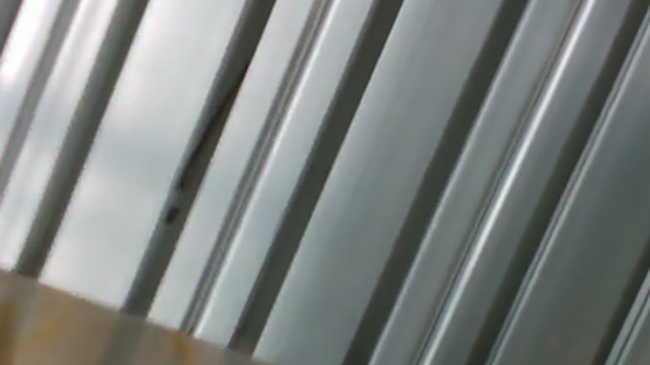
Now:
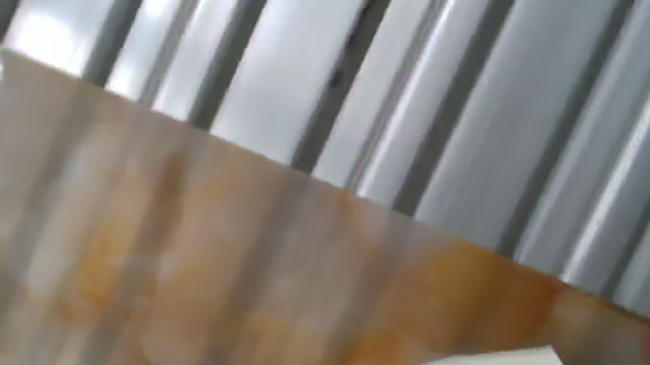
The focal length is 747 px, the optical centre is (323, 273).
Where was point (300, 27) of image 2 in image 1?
[126, 171]
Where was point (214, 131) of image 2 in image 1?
[43, 279]
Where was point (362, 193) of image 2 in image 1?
[197, 334]
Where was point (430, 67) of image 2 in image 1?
[258, 206]
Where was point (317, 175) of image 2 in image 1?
[151, 318]
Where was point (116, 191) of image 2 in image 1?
out of view
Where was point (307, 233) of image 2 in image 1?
out of view
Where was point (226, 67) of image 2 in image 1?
[53, 213]
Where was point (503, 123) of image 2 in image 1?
[333, 259]
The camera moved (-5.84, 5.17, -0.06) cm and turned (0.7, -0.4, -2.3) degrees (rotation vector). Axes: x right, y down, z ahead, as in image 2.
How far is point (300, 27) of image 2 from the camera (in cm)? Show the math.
Match in image 1: (126, 171)
Lens distortion: small
Corrected for the turn = (126, 171) rotated by (-0.7, 0.4, 2.3) degrees = (136, 173)
Shift in x = 136 − 300 = -164 px
Pixels from centre = 136 − 323 = -187 px
Depth = (focal length × move right − pixels from centre × move ahead) ÷ shift = (747 × (-5.84) − (-187) × (-0.06)) ÷ (-164) = (-4362.48 − 11.22) ÷ (-164) = -4373.7 ÷ (-164) = 26.7 cm
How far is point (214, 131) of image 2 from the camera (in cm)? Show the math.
Match in image 1: (43, 279)
Lens distortion: small
Corrected for the turn = (43, 279) rotated by (-0.7, 0.4, 2.3) degrees = (49, 277)
Shift in x = 49 − 214 = -165 px
Pixels from centre = 49 − 323 = -274 px
Depth = (focal length × move right − pixels from centre × move ahead) ÷ shift = (747 × (-5.84) − (-274) × (-0.06)) ÷ (-165) = (-4362.48 − 16.44) ÷ (-165) = -4378.92 ÷ (-165) = 26.5 cm
